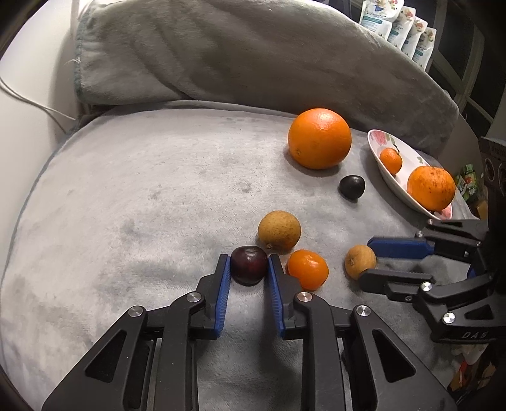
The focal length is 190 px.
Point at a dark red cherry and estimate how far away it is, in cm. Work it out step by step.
Location: (248, 265)
Opposite edges: (248, 245), (248, 286)
Apparent span = 286 - 245 = 41 px
True span ~ 2.6 cm
Distance from the camera = focal length * true span / apparent span = 190 * 2.6 / 41 = 12.0 cm
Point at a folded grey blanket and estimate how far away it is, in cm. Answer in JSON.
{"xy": [253, 53], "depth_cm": 19.4}
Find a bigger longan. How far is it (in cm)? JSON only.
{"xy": [278, 231], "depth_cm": 12.1}
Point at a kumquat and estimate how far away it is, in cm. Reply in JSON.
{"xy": [307, 269], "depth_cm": 11.1}
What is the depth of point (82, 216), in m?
0.121
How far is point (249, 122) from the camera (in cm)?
23.7
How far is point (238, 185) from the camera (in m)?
0.167
